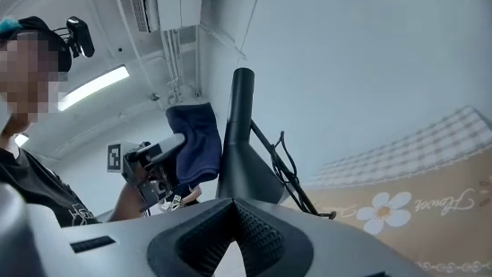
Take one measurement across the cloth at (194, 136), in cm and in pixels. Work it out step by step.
Real size ≈ 14.5 cm
Edge pixels: (189, 104), (202, 181)
Apparent size = √((202 - 189)² + (181 - 104)²) = 78 px
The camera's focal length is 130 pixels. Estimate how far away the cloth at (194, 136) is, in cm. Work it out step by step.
Depth = focal length · real size / apparent size = 130 · 14.5 / 78 = 24.2 cm
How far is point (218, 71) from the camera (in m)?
2.05
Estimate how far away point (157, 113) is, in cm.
276.7
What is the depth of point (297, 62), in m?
0.89
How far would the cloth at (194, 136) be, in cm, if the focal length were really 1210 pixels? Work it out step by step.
Depth = focal length · real size / apparent size = 1210 · 14.5 / 78 = 224.9 cm
